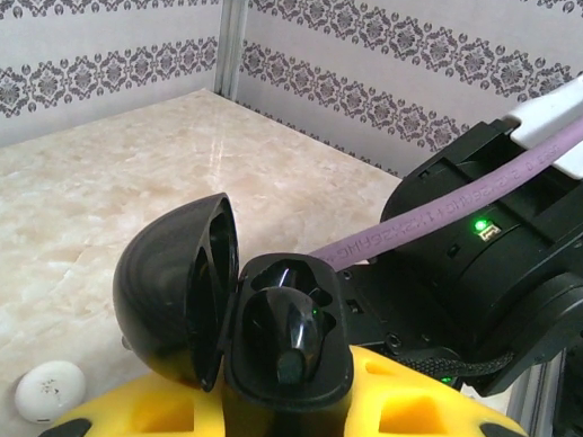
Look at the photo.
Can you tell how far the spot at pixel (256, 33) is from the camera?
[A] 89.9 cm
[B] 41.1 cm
A
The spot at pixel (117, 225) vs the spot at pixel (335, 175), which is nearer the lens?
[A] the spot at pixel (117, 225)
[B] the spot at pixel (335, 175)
A
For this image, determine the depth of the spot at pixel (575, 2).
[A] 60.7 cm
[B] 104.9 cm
A
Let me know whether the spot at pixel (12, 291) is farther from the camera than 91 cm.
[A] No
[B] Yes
A
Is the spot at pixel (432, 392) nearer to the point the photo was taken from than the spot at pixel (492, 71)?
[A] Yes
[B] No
A
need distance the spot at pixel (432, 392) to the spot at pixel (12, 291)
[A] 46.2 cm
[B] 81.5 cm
A
